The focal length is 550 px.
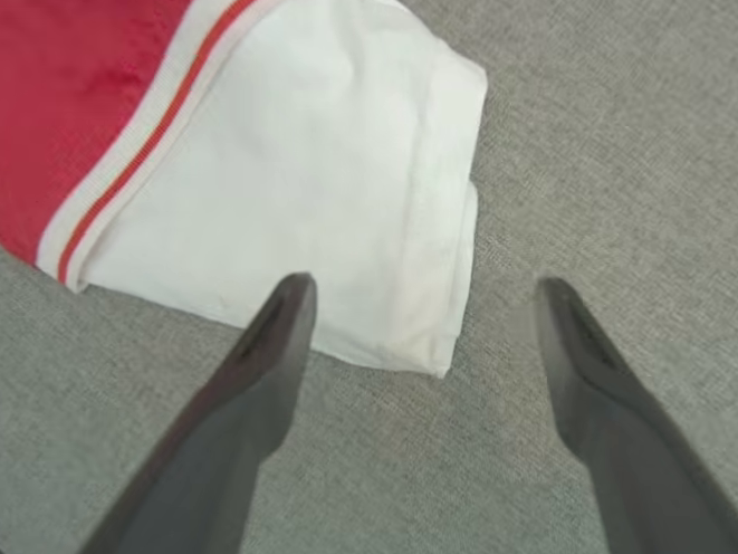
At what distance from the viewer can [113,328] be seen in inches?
7.55

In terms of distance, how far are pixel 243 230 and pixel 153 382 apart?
0.201 feet

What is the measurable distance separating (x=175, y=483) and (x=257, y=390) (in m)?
0.017

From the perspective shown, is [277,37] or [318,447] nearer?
[277,37]

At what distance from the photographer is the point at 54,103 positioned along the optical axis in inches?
7.14

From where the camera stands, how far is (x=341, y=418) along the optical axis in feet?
0.600

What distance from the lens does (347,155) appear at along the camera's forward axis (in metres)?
0.166

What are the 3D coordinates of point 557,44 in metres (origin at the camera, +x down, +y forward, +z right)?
(-0.078, 0.175, 0.063)

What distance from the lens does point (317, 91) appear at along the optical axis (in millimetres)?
160

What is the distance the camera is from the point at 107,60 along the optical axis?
176 millimetres

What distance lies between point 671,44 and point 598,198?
0.195 ft

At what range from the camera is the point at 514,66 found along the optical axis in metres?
0.176

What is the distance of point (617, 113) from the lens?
0.173m

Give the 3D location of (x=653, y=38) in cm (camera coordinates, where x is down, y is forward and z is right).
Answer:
(-8.0, 17.3, 9.6)

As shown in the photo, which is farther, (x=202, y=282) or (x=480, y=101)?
(x=202, y=282)

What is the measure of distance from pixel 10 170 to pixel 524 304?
175mm

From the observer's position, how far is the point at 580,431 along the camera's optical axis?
84 millimetres

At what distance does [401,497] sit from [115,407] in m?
0.101

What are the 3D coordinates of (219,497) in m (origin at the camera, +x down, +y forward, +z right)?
(0.027, 0.069, -0.018)

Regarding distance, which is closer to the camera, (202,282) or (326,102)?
(326,102)

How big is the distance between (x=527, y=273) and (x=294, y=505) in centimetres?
10.8
